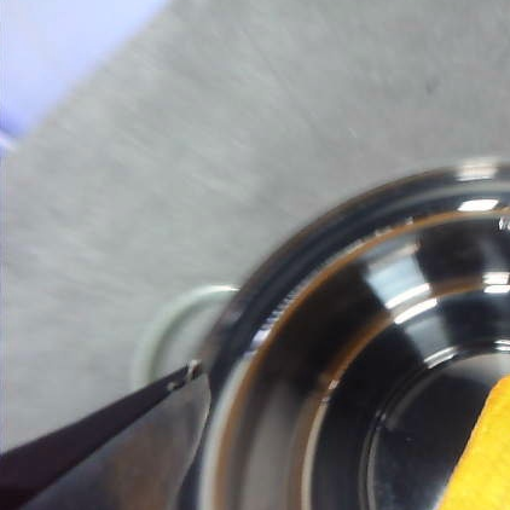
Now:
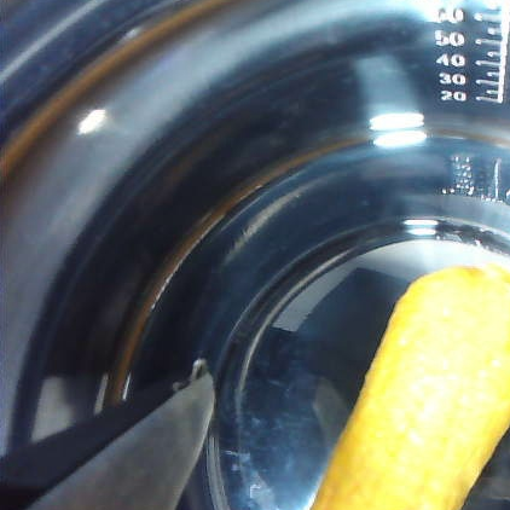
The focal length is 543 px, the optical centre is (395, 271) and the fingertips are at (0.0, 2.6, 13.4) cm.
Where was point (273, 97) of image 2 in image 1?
[423, 267]
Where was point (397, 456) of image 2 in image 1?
[492, 478]
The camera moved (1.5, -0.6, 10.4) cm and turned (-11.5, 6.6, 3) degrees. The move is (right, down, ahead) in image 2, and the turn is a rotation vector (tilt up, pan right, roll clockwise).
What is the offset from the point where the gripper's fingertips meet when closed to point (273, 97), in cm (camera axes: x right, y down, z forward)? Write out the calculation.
Same point in image 1: (423, 267)
Lens distortion: small
Without the rotation = (423, 267) rotated by (11.5, -6.6, -3) degrees = (357, 156)
Parallax in x = 357 - 273 = 84 px
Pixels from centre = 357 - 395 = -38 px
Depth = (focal length · move right - pixels from centre · move ahead) / parallax = (543 · 1.5 - (-38) · 10.4) / 84 = (814.5 - (-395.2)) / 84 = 1209.7 / 84 = 14.4 cm
Right of the camera = (x - centre x) · depth / focal length = (273 - 395) · 14.4 / 543 = -3.2 cm
Down from the camera = (y - centre y) · depth / focal length = (97 - 271) · 14.4 / 543 = -4.6 cm
Offset = (right, down, depth) - fingertips = (-3.2, -4.6, 14.4) - (0.0, 2.6, 13.4) = (-3.2, -7.2, 1.0) cm
Between the fingers? no
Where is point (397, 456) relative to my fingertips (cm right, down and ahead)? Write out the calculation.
Same point in image 1: (492, 478)
Lens distortion: small
Without the rotation = (492, 478) rotated by (11.5, -6.6, -3) degrees = (432, 355)
Parallax in y = 355 - 456 = -101 px
Pixels from centre = 355 - 271 = 84 px
Depth = (focal length · move down - pixels from centre · move ahead) / parallax = (543 · (-0.6) - 84 · 10.4) / (-101) = (-325.8 - 873.6) / (-101) = -1199.4 / (-101) = 11.9 cm
Right of the camera = (x - centre x) · depth / focal length = (397 - 395) · 11.9 / 543 = 0.0 cm
Down from the camera = (y - centre y) · depth / focal length = (456 - 271) · 11.9 / 543 = 4.1 cm
Offset = (right, down, depth) - fingertips = (0.0, 4.1, 11.9) - (0.0, 2.6, 13.4) = (0.0, 1.5, -1.5) cm
Between the fingers? yes
